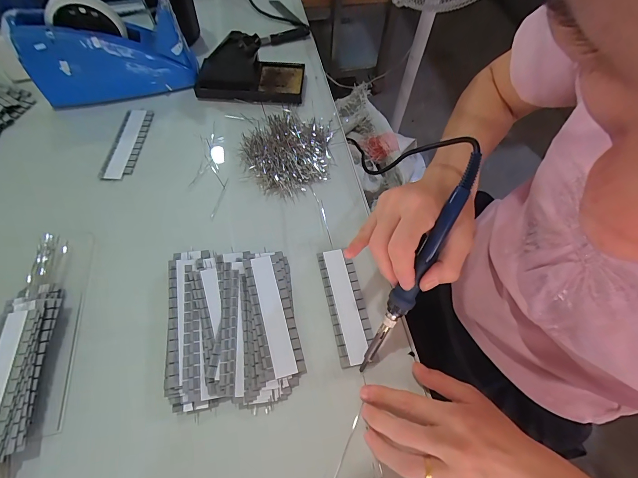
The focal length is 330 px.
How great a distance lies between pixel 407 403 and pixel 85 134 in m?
0.522

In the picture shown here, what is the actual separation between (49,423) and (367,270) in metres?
0.332

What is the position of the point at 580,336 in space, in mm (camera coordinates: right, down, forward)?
(221, 83, 279)

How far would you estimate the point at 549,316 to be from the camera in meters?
0.311

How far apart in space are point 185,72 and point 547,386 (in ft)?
2.066

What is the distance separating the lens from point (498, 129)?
0.388 m

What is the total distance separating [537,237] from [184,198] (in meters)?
0.394

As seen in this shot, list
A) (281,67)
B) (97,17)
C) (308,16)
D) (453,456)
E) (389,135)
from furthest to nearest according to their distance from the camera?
1. (308,16)
2. (389,135)
3. (281,67)
4. (97,17)
5. (453,456)

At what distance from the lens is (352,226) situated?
405mm

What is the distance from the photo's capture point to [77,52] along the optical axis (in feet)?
1.400

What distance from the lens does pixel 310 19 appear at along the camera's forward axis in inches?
53.11

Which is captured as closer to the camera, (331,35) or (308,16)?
(308,16)

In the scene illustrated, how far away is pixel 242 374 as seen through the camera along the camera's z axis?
0.307m

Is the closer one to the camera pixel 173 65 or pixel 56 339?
pixel 56 339

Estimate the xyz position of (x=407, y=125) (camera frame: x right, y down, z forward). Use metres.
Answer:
(0.453, -0.581, 1.687)

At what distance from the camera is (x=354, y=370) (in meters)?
0.321

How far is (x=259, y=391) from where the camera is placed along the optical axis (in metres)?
0.301

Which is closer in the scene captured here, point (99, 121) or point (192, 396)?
point (192, 396)

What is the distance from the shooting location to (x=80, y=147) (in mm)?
445

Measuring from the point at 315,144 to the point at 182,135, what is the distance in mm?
187

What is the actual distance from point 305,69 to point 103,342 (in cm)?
47.4

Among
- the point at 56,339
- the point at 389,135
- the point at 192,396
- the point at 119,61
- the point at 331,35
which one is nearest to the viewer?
the point at 192,396

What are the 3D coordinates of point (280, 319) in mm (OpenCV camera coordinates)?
(-39, 82, 334)
